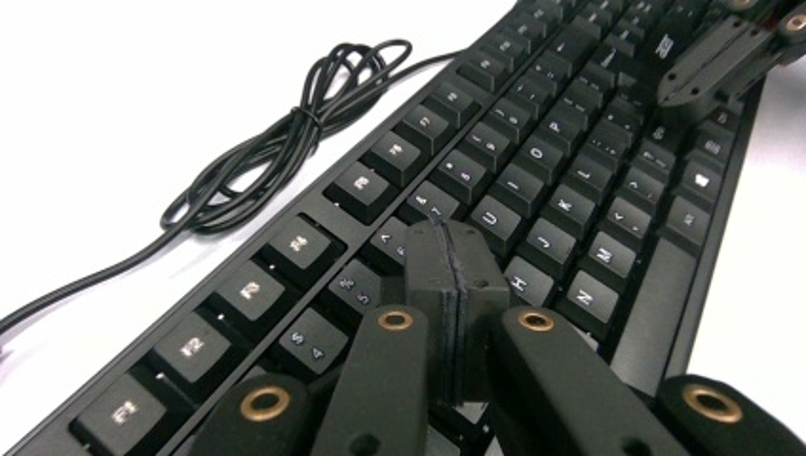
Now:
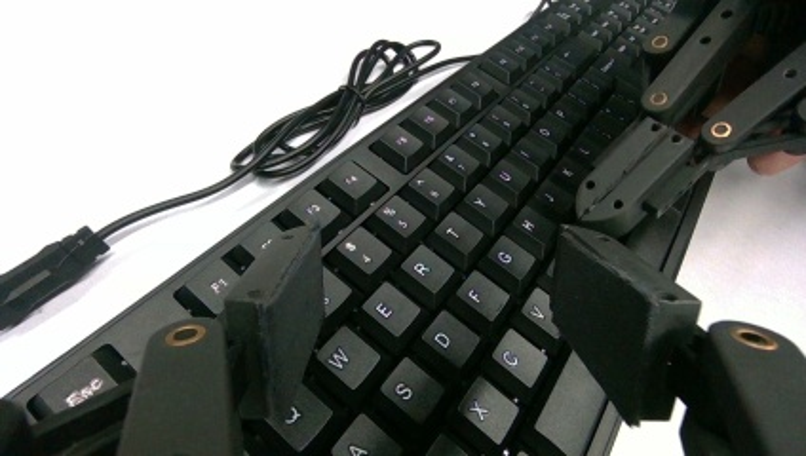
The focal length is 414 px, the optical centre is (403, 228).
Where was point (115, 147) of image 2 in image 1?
[19, 206]
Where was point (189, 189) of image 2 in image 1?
[111, 254]
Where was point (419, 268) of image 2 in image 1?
hidden
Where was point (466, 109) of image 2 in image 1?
[442, 131]
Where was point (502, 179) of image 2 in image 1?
[487, 222]
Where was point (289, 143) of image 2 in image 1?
[233, 185]
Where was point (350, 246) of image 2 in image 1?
[296, 337]
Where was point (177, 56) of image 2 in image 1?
[101, 79]
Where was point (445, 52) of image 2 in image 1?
[418, 53]
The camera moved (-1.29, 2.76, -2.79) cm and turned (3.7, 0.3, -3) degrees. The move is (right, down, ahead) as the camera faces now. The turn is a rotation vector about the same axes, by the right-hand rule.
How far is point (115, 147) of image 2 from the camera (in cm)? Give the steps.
Same point in image 1: (19, 206)
Lens distortion: small
Without the rotation = (19, 206) rotated by (-3.7, -0.3, 3) degrees = (17, 213)
Shift in x = 17 - 115 = -98 px
Pixels from centre = 17 - 403 = -386 px
Depth = (focal length * move right - pixels from centre * move ahead) / shift = (414 * (-1.29) - (-386) * (-2.79)) / (-98) = (-534.06 - 1076.94) / (-98) = -1611 / (-98) = 16.4 cm
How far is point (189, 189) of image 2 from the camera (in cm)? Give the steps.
Same point in image 1: (111, 254)
Lens distortion: small
Without the rotation = (111, 254) rotated by (-3.7, -0.3, 3) degrees = (105, 266)
Shift in x = 105 - 189 = -84 px
Pixels from centre = 105 - 403 = -298 px
Depth = (focal length * move right - pixels from centre * move ahead) / shift = (414 * (-1.29) - (-298) * (-2.79)) / (-84) = (-534.06 - 831.42) / (-84) = -1365.48 / (-84) = 16.3 cm
